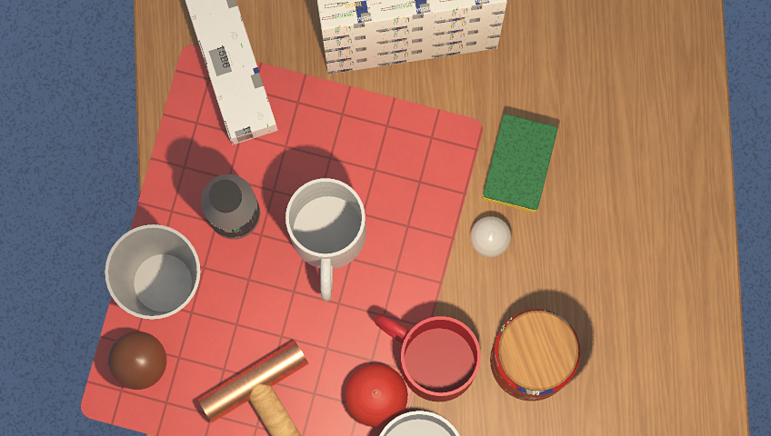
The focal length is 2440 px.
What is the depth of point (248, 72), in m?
2.38
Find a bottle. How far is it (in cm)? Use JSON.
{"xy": [230, 206], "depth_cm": 227.4}
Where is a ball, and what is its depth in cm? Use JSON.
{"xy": [490, 236], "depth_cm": 236.0}
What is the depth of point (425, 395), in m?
2.32
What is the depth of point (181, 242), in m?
2.31
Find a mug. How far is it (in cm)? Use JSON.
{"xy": [435, 356], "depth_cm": 238.1}
